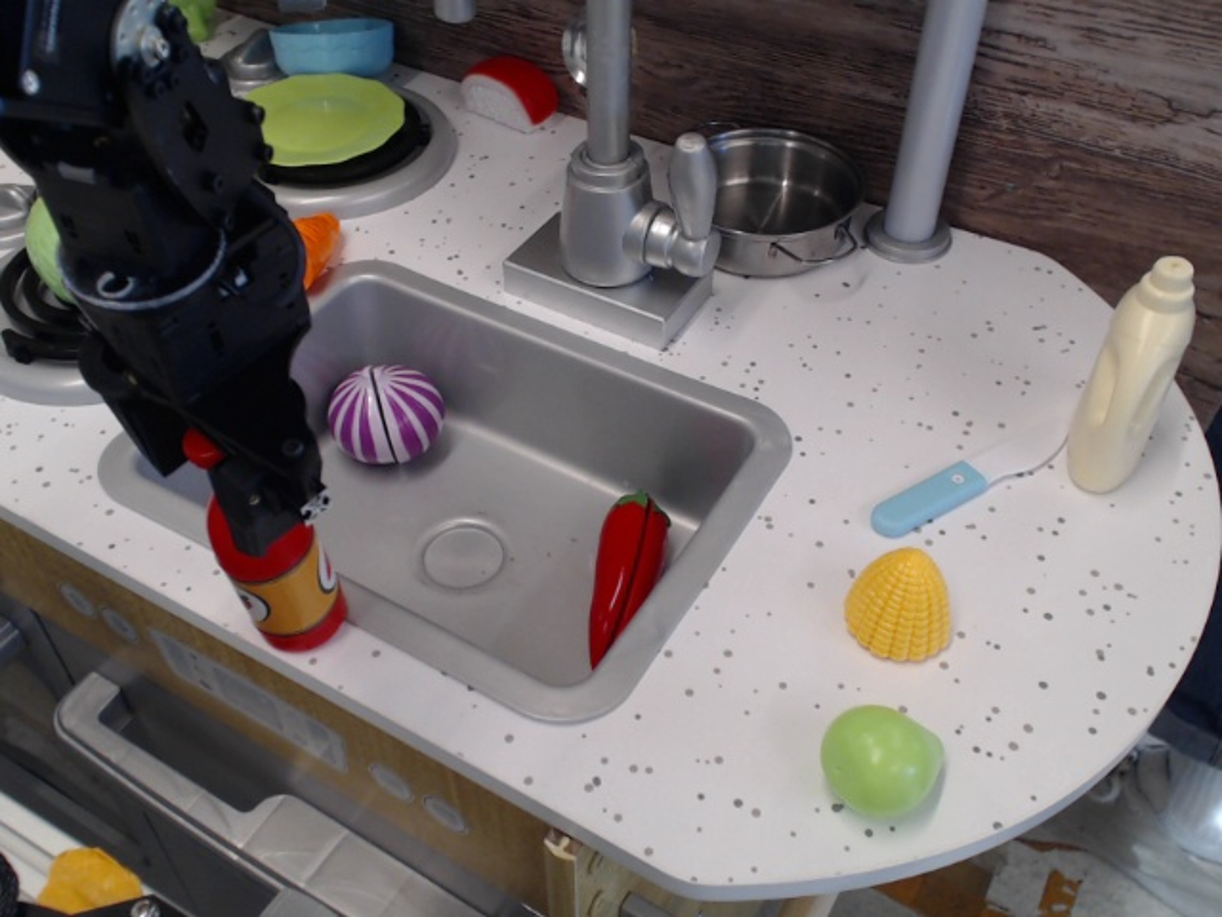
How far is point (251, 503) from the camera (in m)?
0.324
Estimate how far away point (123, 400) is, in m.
0.351
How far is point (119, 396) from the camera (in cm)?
34.8
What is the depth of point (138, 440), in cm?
36.8
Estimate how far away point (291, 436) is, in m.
0.312
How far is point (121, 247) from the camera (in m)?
0.267
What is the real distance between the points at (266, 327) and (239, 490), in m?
0.045
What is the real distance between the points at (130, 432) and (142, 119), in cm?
15.9
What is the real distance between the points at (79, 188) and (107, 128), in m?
0.031
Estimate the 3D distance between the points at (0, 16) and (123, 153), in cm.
5.7
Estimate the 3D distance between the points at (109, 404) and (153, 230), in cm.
11.2
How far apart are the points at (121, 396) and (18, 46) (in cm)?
16.5
